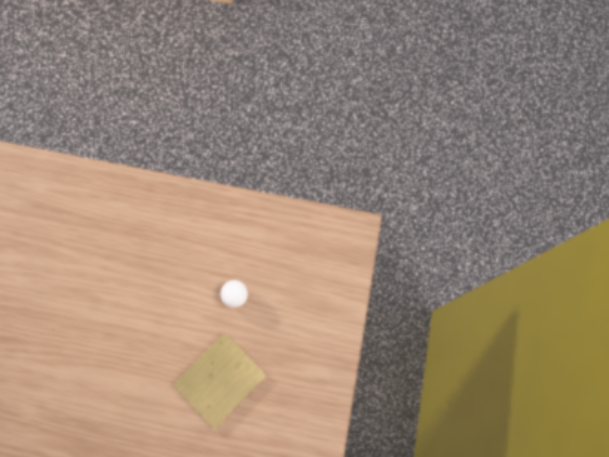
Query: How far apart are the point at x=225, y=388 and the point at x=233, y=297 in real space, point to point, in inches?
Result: 6
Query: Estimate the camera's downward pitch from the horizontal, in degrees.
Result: 74
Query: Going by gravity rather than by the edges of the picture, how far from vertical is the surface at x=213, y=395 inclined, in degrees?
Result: 90
